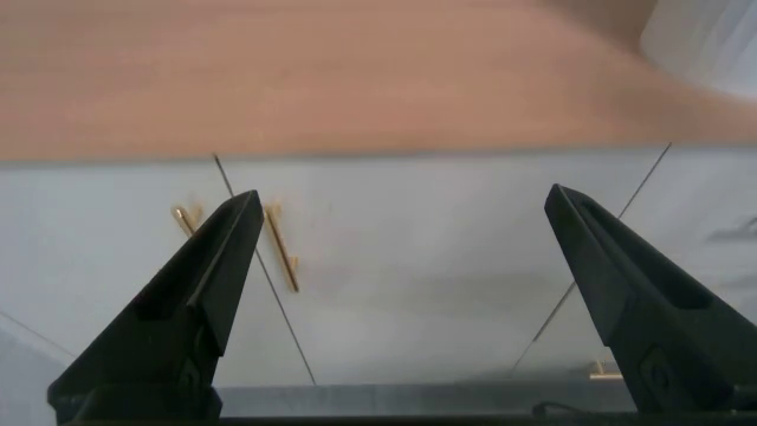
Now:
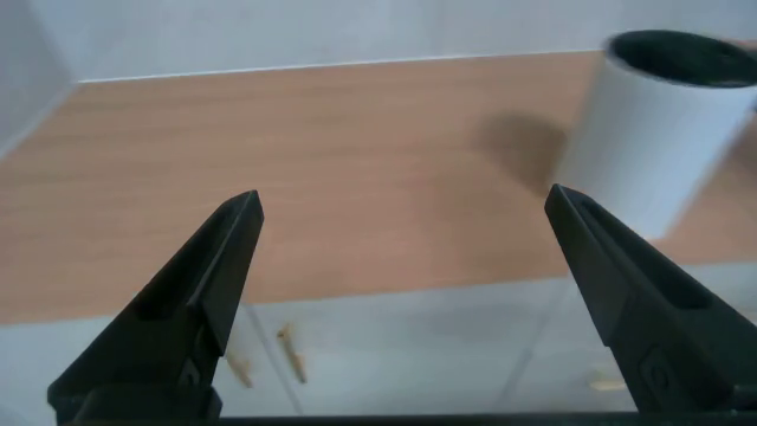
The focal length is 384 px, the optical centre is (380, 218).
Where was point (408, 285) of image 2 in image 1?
[442, 133]
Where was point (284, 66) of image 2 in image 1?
out of view
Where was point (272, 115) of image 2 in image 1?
out of view
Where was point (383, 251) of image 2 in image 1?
[407, 97]
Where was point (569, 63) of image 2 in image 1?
out of view
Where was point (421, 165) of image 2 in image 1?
[460, 20]
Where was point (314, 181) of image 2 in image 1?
[318, 29]
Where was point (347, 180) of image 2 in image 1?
[362, 30]
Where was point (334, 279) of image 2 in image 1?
[336, 122]
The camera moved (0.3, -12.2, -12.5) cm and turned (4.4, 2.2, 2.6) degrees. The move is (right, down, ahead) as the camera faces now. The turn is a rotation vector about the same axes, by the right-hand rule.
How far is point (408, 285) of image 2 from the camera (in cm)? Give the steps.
Same point in image 1: (442, 133)
Lens distortion: small
Without the rotation = (442, 133) rotated by (-4.4, -2.2, -2.6) degrees = (423, 162)
Shift in y = 162 − 285 = -123 px
Pixels from centre = 162 − 218 = -56 px
Depth = (focal length × move down − pixels from centre × move ahead) ÷ shift = (384 × (-12.2) − (-56) × (-12.5)) ÷ (-123) = (-4684.8 − 700) ÷ (-123) = -5384.8 ÷ (-123) = 43.8 cm
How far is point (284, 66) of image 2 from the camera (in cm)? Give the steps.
Same point in image 1: out of view, so can't triangulate
Estimated depth ≈ 86.1 cm
